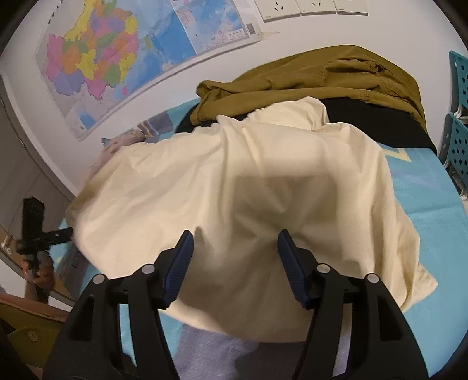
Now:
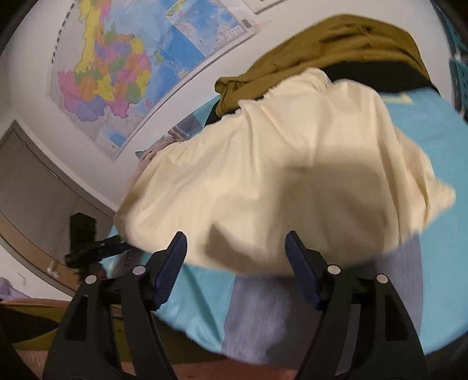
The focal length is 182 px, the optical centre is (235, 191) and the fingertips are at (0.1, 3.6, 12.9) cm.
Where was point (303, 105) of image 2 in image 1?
[295, 143]
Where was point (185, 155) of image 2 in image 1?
[147, 162]
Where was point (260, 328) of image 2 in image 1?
[211, 375]
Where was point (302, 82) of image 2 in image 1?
[296, 110]
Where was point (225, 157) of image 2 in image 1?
[190, 182]
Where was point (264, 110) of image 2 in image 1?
[245, 135]
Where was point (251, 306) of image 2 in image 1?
[201, 353]
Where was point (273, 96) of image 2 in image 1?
[259, 118]
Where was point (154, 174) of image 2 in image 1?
[112, 175]
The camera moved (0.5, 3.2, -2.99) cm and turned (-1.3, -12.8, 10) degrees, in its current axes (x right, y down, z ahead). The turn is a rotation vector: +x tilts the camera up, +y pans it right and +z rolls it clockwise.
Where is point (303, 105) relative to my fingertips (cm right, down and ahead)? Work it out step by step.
Same point in image 1: (295, 143)
Lens distortion: too large to triangulate
Depth by eye ≈ 16.1 cm
Right of the camera ≈ 6.9 cm
Down from the camera ≈ -8.7 cm
Offset = (right, down, depth) − fingertips = (6.9, -8.7, 16.1) − (0.1, 3.6, 12.9) = (6.8, -12.3, 3.2) cm
Between the fingers? no
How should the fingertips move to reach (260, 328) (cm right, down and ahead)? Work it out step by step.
Same point in image 1: (211, 375)
Lens distortion: too large to triangulate
Depth by eye ≈ 12.1 cm
Right of the camera ≈ 2.2 cm
Down from the camera ≈ 11.7 cm
Offset = (right, down, depth) − fingertips = (2.2, 11.7, 12.1) − (0.1, 3.6, 12.9) = (2.1, 8.1, -0.8) cm
Between the fingers? no
